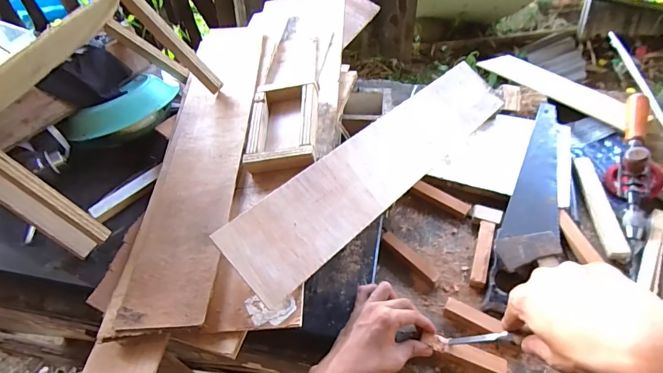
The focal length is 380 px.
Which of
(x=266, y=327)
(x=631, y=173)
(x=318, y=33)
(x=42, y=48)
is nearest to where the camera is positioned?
(x=266, y=327)

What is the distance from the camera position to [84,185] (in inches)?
25.46

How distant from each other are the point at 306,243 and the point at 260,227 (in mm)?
63

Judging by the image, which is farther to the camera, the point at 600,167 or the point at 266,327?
the point at 600,167

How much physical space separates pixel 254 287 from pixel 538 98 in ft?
2.182

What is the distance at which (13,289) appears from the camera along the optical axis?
56.8cm

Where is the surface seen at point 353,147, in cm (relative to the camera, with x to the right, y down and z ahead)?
(3.3, -6.0, 57.3)

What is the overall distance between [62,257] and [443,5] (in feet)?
7.250

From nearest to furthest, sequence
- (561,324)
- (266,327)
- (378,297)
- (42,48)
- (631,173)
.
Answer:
(561,324)
(266,327)
(378,297)
(42,48)
(631,173)

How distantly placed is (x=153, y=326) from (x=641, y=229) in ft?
2.273

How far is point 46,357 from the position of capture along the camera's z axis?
85.4 cm

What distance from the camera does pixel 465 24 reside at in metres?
2.318

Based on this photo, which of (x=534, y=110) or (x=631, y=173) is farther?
(x=534, y=110)

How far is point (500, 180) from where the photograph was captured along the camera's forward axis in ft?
2.101

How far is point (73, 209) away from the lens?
1.625 feet

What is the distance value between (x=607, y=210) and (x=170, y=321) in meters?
0.651

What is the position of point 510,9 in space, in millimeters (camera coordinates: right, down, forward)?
(1066, -1054, 2240)

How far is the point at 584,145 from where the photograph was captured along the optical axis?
0.708 metres

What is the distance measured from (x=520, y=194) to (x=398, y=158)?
0.213 meters

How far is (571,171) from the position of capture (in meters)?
0.647

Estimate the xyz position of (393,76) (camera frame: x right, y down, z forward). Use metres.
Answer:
(0.400, -0.715, 2.440)

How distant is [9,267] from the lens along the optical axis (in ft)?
1.948

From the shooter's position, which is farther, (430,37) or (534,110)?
(430,37)
